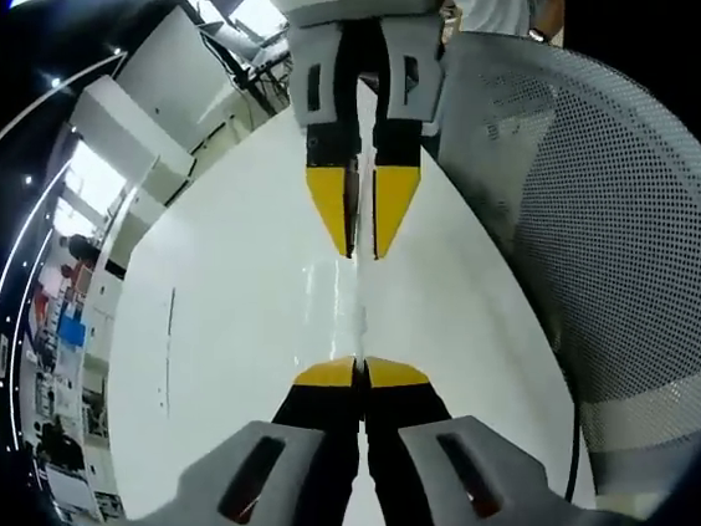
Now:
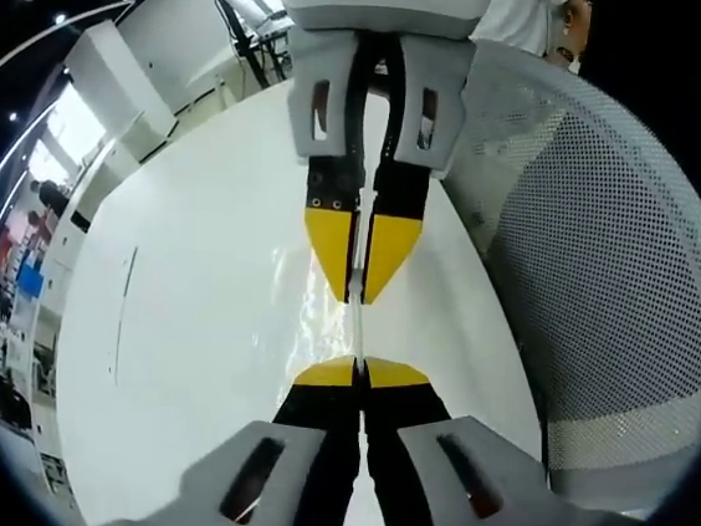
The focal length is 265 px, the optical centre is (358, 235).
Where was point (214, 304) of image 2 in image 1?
[252, 328]
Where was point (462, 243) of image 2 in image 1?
[478, 236]
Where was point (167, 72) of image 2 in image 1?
[175, 114]
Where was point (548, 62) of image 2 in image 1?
[531, 41]
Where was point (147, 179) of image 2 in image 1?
[174, 218]
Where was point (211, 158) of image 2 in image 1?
[232, 191]
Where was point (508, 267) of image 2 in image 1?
[527, 253]
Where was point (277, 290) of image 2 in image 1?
[309, 307]
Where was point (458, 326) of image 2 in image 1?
[482, 319]
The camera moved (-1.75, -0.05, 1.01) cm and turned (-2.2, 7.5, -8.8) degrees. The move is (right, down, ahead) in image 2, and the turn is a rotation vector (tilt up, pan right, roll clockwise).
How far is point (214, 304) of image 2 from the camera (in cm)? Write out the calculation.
Match in image 1: (252, 328)
Lens distortion: too large to triangulate
Depth ≈ 28.7 cm
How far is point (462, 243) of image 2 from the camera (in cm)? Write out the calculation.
Match in image 1: (478, 236)
Lens distortion: too large to triangulate
Depth ≈ 24.6 cm
